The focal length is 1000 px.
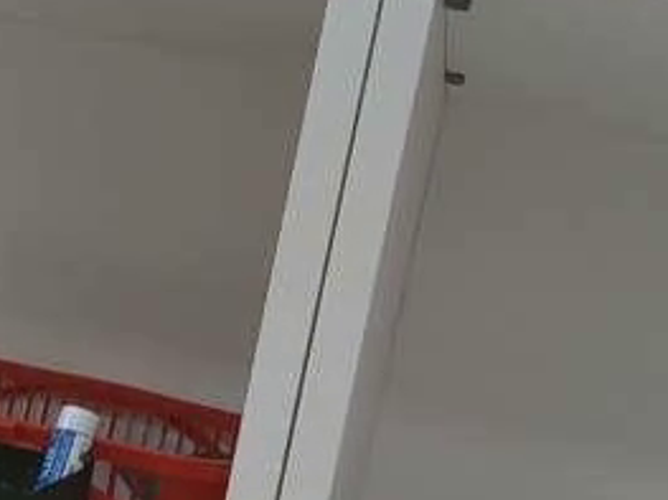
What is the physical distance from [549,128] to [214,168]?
197 millimetres

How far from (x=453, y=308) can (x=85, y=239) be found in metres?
0.227

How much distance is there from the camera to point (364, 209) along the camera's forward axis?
0.357m

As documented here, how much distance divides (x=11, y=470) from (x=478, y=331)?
0.935 feet

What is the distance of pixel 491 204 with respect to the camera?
58.6 centimetres

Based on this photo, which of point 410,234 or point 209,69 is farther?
point 209,69

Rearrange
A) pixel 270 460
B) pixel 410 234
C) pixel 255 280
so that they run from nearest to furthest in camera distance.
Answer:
pixel 270 460 < pixel 410 234 < pixel 255 280

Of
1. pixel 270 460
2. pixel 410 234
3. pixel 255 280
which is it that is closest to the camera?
pixel 270 460

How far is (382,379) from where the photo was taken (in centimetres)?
52.2

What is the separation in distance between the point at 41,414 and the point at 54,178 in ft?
0.474

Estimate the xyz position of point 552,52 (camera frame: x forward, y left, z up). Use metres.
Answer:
(0.455, -0.096, 0.086)

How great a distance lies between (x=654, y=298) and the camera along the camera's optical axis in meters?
0.573

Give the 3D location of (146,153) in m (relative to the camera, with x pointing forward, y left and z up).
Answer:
(0.606, 0.113, 0.057)

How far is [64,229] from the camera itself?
60.9cm

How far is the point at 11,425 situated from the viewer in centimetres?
41.5

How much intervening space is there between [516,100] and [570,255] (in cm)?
9.4

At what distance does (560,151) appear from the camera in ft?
1.914

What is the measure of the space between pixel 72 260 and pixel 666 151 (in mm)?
355

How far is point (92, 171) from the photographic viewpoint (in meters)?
0.609

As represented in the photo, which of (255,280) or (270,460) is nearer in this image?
(270,460)

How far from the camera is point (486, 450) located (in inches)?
22.78

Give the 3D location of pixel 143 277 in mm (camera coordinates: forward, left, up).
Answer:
(601, 116, -18)
